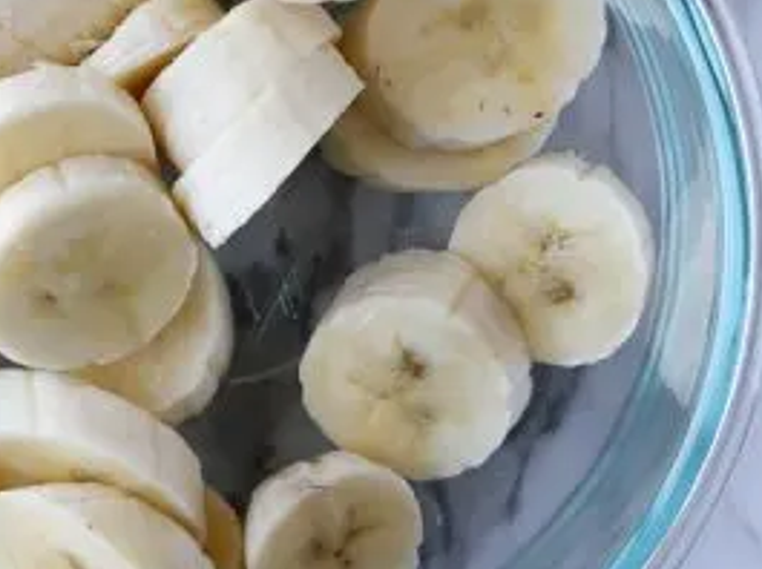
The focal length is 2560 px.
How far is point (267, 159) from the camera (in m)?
0.328
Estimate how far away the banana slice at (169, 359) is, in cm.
34.2
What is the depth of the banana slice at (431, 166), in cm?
35.0
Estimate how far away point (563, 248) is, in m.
0.346
